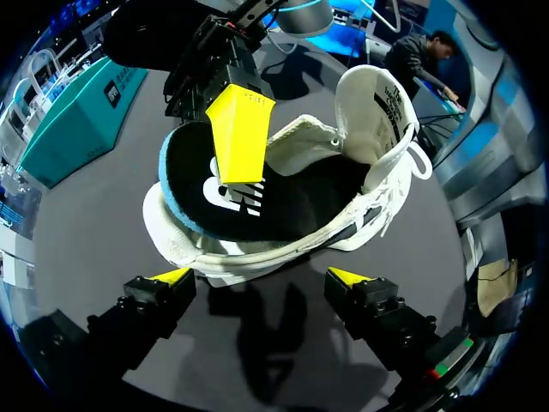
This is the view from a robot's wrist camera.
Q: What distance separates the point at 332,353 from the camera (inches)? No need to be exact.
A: From the viewpoint of this photo, the point at 332,353 is 6 in away.
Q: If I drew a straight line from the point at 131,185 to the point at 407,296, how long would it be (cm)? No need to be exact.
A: The actual distance between the point at 131,185 and the point at 407,296 is close to 42 cm.
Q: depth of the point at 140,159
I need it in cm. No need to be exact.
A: In camera coordinates, the point at 140,159 has a depth of 23 cm.
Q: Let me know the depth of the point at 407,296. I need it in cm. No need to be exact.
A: Looking through the camera, the point at 407,296 is about 17 cm away.
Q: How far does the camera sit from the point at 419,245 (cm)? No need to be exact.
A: The point at 419,245 lies at roughly 19 cm from the camera.
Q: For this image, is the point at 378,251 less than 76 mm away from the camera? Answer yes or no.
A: No.
